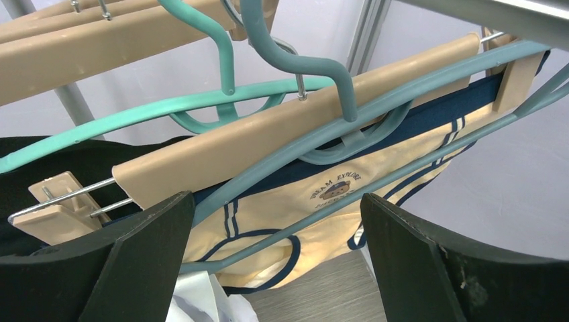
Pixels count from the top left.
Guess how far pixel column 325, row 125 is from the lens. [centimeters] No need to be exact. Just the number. 14
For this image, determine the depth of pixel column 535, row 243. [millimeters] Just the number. 330
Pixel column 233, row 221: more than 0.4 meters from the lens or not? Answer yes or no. no
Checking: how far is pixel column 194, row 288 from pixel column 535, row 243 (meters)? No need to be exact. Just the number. 0.37
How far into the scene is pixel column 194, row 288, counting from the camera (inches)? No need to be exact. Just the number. 9
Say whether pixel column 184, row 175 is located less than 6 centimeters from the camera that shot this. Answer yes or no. no
